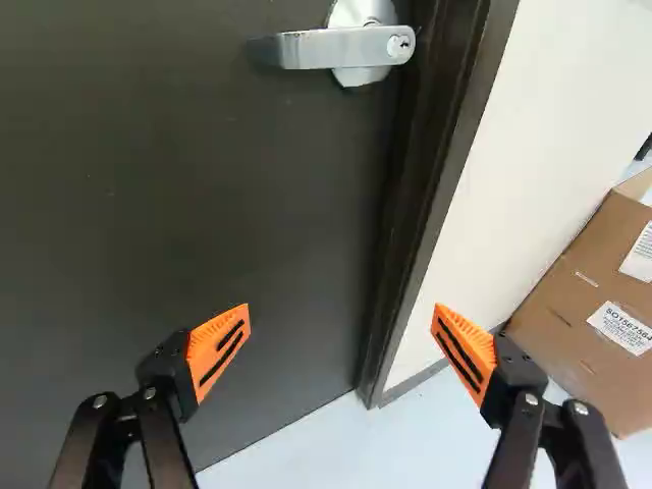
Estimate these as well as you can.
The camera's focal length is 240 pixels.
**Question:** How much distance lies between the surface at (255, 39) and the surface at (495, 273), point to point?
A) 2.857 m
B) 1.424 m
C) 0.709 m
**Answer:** C

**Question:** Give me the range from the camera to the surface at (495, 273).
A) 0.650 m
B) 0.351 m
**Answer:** A

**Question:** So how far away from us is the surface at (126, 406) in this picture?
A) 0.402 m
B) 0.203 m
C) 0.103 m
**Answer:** C

